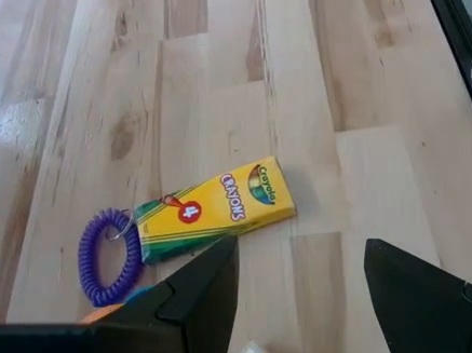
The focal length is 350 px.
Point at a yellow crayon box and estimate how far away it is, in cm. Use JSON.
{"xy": [239, 201], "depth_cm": 21.4}
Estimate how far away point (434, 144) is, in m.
0.23
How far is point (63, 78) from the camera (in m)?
0.30
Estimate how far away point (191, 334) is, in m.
0.06
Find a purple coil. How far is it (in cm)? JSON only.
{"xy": [105, 296], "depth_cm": 20.6}
